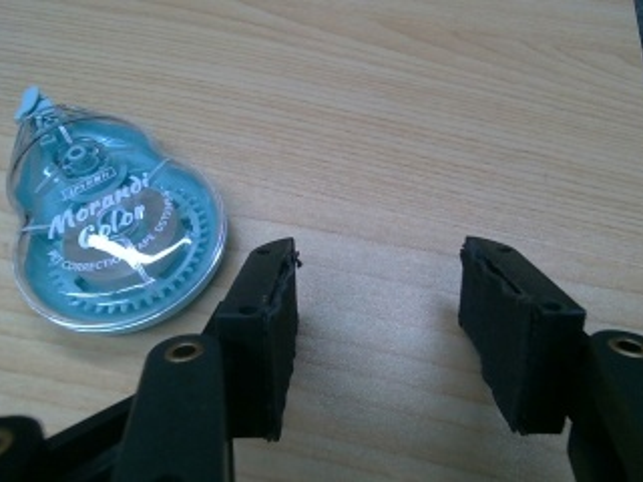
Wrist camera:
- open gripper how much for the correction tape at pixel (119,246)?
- The correction tape at pixel (119,246): about 6.2 centimetres.
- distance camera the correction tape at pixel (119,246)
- Roughly 10.8 centimetres.
